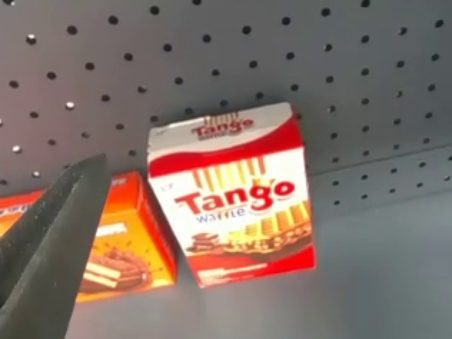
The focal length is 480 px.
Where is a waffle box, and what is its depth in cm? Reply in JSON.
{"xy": [228, 159], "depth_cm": 29.3}
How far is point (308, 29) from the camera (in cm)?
29.9
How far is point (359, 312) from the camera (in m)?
0.36
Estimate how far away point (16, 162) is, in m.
0.33
